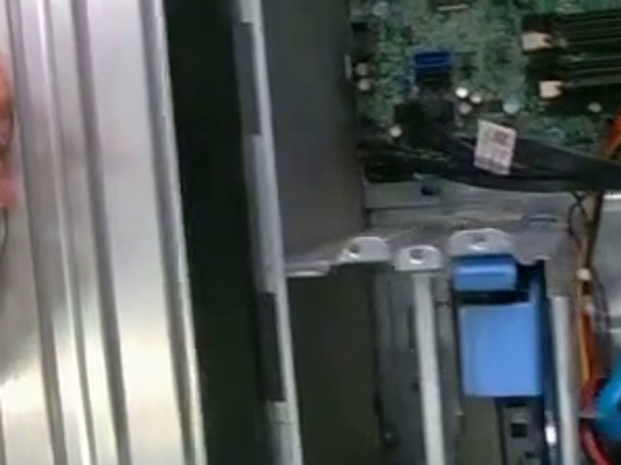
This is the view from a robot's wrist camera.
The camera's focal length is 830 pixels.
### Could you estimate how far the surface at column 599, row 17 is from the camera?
It's roughly 333 millimetres from the lens.

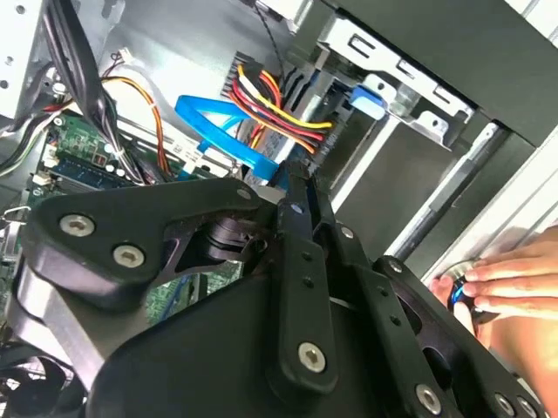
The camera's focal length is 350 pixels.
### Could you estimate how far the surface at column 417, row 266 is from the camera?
It's roughly 193 millimetres from the lens.

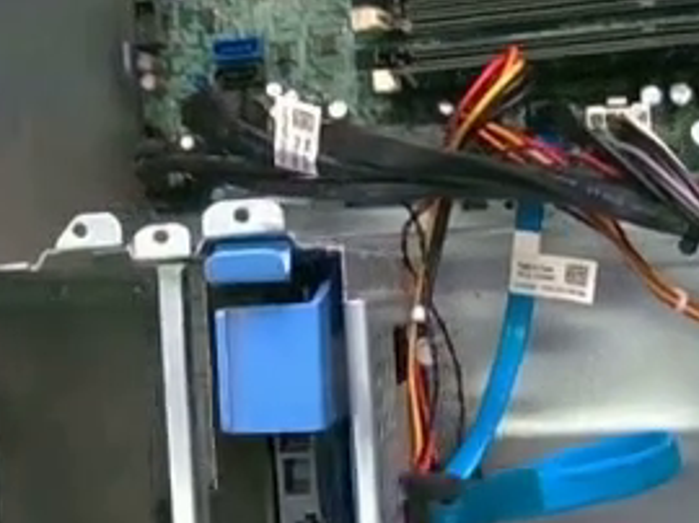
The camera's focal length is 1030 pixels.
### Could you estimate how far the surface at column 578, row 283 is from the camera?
It's roughly 295 millimetres from the lens.

